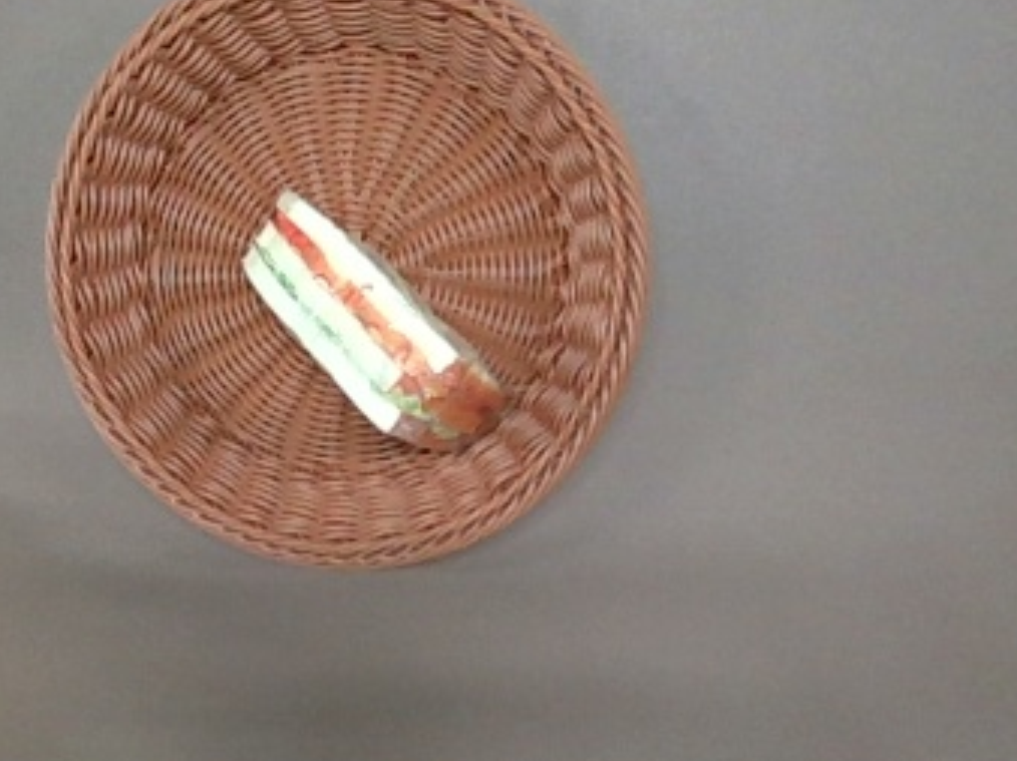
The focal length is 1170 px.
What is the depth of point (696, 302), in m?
0.61
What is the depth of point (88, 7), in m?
0.59
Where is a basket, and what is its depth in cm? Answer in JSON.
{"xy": [380, 82], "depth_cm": 58.0}
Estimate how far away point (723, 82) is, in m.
0.58
